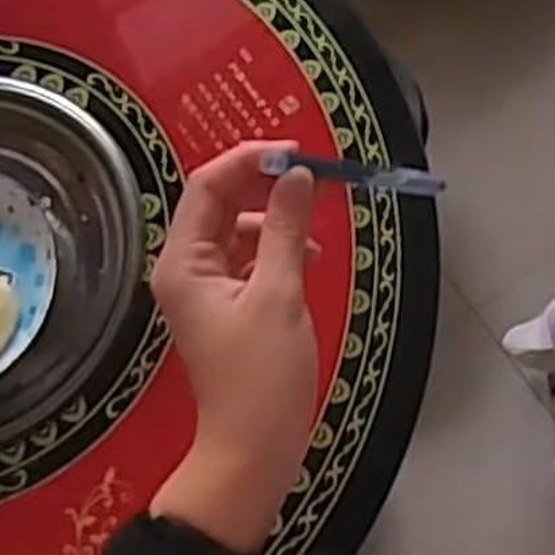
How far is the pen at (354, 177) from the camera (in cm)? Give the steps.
Opposite edges: (263, 159), (445, 187)
True size across the view ~ 7.9 cm
Size in the image = sqrt((445 - 263)**2 + (187 - 159)**2) = 184 px
Focal length ~ 940 px
Depth = focal length * true size / size in the image = 940 * 7.9 / 184 = 40.4 cm
